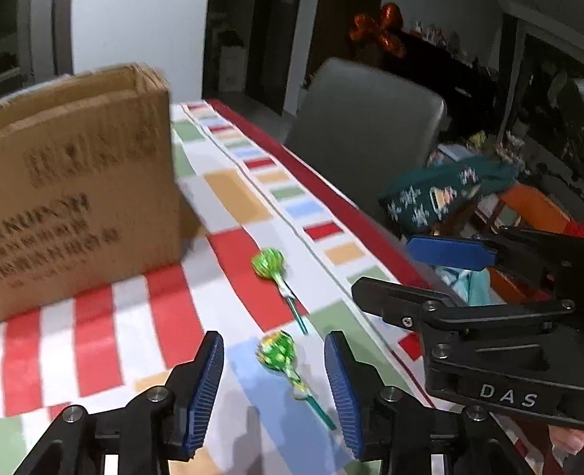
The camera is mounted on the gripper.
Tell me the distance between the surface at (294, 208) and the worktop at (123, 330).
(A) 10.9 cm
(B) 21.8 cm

B

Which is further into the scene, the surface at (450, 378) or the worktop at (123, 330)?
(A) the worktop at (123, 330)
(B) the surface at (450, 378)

A

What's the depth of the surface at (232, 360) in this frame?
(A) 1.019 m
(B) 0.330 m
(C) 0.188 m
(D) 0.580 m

C

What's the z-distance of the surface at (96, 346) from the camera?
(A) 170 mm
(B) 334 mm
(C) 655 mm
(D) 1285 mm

A

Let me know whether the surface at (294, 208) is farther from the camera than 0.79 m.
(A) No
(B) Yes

A

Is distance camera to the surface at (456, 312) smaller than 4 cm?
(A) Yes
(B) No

B

